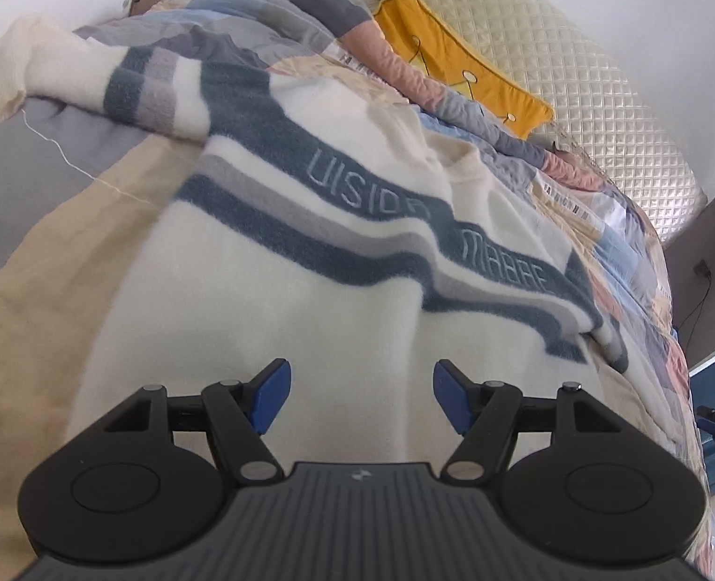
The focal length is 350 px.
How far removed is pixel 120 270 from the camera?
0.178 m

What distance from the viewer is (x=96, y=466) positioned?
52mm

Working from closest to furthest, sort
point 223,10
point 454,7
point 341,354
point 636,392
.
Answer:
point 341,354 → point 636,392 → point 223,10 → point 454,7

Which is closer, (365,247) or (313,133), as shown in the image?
(365,247)

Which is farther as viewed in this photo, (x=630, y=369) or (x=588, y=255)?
(x=588, y=255)

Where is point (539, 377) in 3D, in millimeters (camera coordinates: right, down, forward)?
(160, 77, 276)

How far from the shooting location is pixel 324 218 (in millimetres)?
284

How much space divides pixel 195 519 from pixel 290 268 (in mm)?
195

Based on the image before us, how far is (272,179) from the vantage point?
0.907 feet

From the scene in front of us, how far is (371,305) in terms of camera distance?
238mm

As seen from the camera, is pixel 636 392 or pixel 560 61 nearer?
pixel 636 392

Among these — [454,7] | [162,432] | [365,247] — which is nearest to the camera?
[162,432]

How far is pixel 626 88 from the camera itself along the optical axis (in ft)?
2.796

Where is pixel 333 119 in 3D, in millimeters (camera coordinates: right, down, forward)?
(-30, -205, 392)

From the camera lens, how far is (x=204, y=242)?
20.2 centimetres

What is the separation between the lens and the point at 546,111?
36.72 inches

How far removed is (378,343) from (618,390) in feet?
1.393

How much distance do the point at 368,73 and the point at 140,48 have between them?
481mm

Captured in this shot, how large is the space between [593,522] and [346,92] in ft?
1.650

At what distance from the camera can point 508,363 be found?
263mm

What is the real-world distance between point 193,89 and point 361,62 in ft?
1.533

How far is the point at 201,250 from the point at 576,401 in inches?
7.94

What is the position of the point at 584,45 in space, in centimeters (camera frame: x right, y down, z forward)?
(79.0, -85.4, 81.0)
